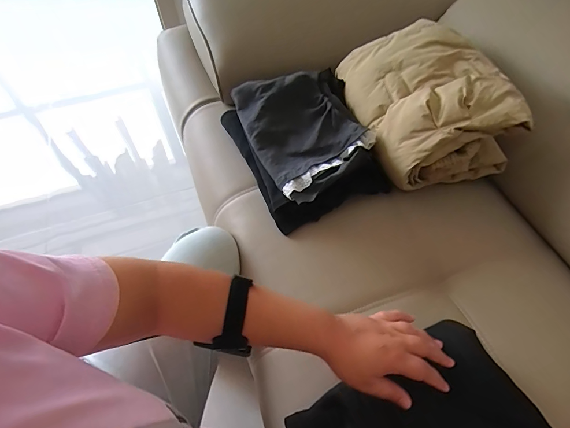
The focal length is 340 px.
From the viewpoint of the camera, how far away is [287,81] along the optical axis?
0.639m

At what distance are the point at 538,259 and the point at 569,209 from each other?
0.324 feet

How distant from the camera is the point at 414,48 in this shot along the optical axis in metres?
0.603

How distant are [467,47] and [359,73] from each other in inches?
7.54

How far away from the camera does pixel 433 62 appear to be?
23.39 inches

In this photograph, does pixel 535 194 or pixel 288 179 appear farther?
pixel 535 194

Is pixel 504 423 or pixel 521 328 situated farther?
pixel 521 328

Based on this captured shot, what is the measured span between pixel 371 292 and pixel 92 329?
0.380m

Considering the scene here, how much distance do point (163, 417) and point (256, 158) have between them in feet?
1.435

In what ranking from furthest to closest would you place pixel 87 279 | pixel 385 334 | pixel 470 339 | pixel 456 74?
pixel 456 74 → pixel 470 339 → pixel 385 334 → pixel 87 279

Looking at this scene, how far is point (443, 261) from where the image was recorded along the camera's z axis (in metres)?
0.550

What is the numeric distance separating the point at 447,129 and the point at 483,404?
1.227 feet

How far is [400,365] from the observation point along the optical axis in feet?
1.192

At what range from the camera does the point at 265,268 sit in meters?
0.530

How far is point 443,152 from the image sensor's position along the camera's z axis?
53.6 cm

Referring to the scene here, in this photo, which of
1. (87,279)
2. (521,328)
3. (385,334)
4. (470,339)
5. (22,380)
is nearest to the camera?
(22,380)

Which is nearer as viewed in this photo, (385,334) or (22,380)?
(22,380)

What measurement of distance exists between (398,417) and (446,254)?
0.270 m

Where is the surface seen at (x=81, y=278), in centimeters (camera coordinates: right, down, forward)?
(-15.3, 4.9, 25.4)

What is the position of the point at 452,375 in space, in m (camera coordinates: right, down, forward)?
(0.203, 0.196, 0.409)

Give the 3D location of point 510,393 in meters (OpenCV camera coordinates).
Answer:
(0.262, 0.207, 0.392)

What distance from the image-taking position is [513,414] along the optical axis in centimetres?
38.4

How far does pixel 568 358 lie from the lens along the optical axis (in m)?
0.498
